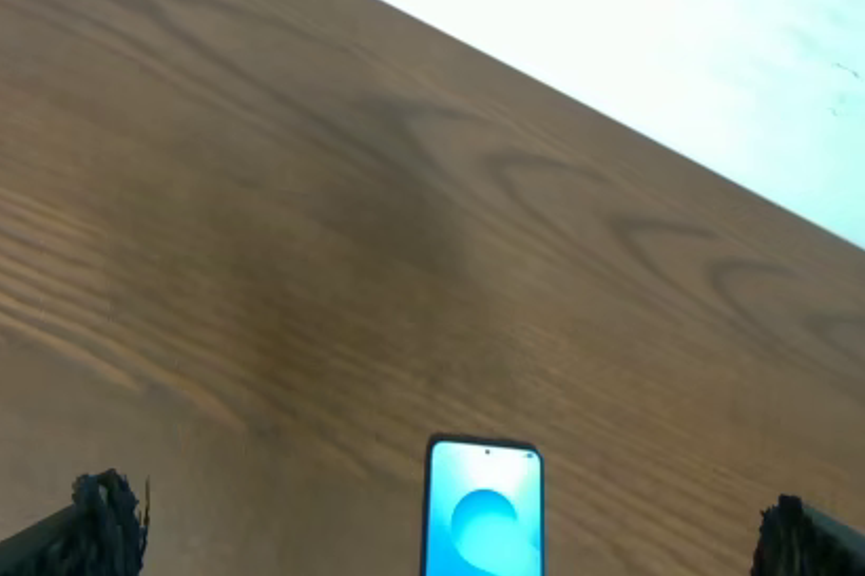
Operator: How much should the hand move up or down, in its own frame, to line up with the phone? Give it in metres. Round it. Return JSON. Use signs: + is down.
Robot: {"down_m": 0.24}
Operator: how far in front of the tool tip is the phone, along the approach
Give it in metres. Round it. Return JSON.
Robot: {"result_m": 0.23}
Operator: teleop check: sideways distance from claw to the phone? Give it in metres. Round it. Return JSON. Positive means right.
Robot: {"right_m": 0.02}
